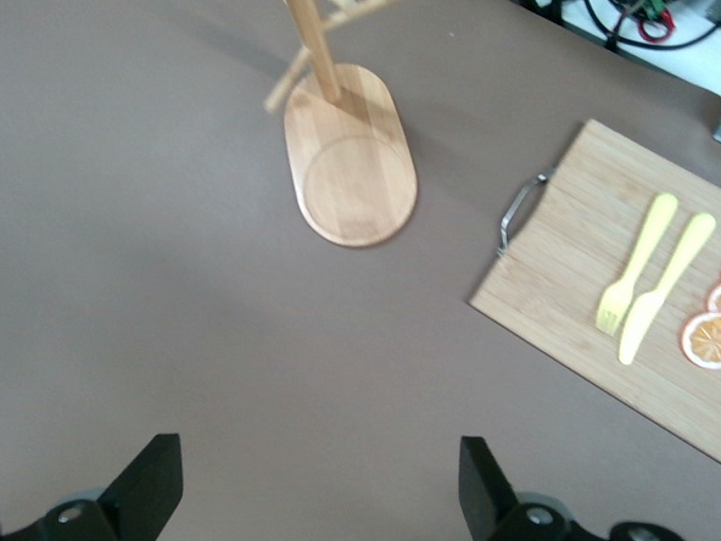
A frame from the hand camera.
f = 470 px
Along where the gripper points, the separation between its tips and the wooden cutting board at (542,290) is 0.337 metres.
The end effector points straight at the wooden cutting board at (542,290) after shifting 0.213 metres right and 0.026 metres up.
